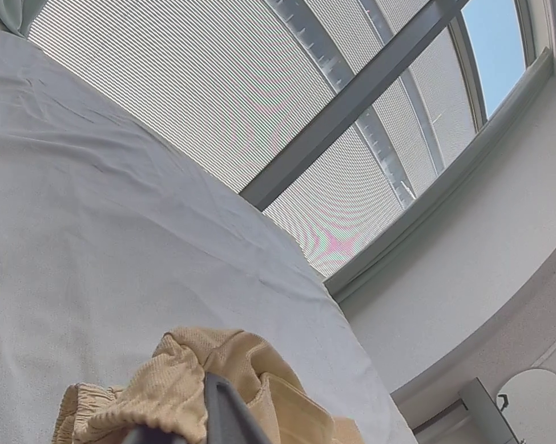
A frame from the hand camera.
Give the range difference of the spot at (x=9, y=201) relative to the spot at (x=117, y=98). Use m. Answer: -0.75
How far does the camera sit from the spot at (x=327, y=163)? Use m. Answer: 1.60
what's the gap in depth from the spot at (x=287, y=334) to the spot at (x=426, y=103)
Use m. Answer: 1.03
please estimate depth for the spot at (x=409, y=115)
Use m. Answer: 1.67
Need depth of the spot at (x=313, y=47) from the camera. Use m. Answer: 1.29
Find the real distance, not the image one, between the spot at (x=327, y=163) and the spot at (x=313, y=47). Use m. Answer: 0.59
